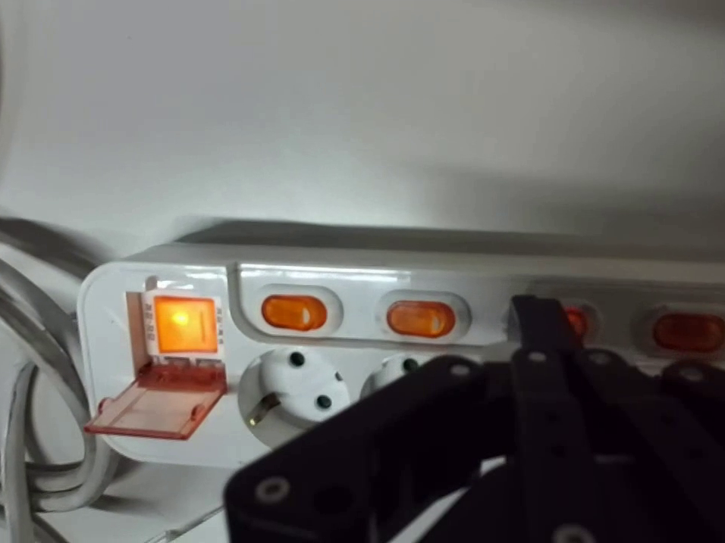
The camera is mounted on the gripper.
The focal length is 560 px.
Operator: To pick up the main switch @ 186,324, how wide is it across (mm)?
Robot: 23
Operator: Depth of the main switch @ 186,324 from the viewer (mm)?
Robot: 191
